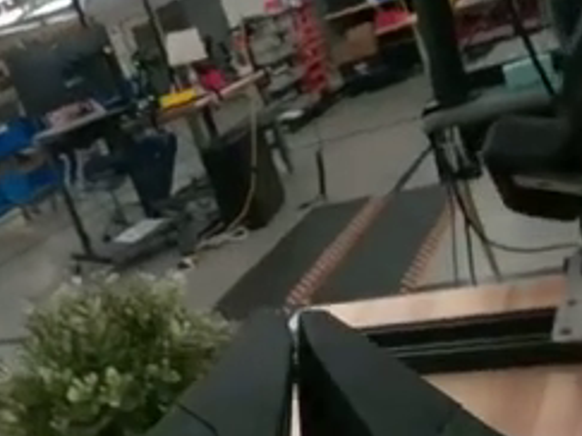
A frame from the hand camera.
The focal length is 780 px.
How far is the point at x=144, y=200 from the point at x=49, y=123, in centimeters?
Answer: It's about 72.4 cm.
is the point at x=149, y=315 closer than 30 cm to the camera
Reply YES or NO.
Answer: NO
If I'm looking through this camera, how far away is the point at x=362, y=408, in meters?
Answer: Around 0.075 m.
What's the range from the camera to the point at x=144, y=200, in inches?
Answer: 174.2 in, roughly.
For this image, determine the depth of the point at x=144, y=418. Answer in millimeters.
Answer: The depth is 424 mm.
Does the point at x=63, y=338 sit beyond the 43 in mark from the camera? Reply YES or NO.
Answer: NO
